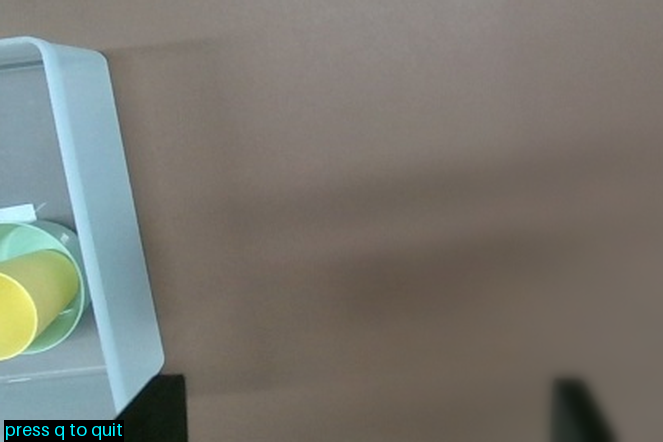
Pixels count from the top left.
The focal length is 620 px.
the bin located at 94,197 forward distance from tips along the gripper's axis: 32.7 centimetres
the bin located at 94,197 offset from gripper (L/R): left: 24.3 centimetres
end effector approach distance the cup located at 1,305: 29.7 centimetres
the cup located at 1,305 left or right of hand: left
